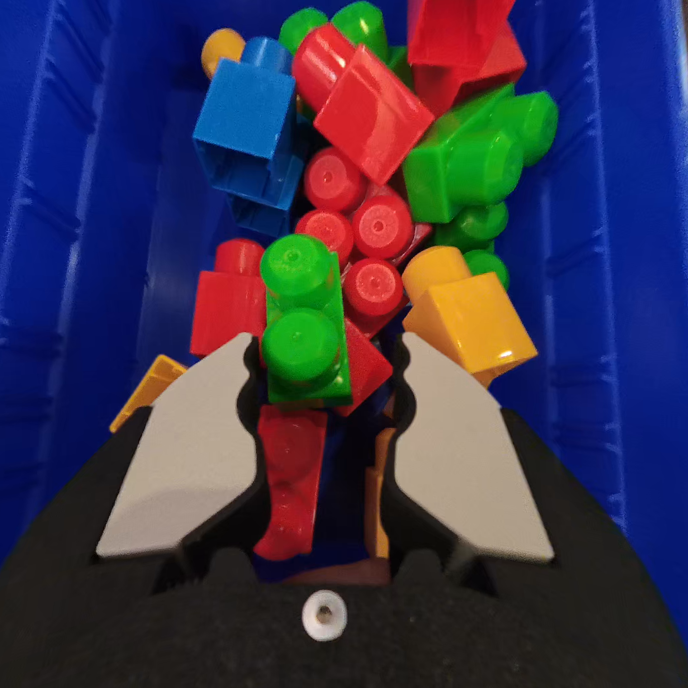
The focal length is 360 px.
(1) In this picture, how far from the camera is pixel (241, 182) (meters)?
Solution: The depth is 0.170 m.
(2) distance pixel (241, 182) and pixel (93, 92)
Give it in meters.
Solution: ~0.066 m
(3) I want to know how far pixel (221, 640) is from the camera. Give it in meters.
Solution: Depth: 0.044 m.
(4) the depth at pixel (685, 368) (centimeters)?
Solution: Its depth is about 10.9 cm.
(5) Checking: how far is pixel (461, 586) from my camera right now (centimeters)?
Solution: I'd estimate 6.4 cm.
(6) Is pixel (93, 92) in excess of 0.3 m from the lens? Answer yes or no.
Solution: No
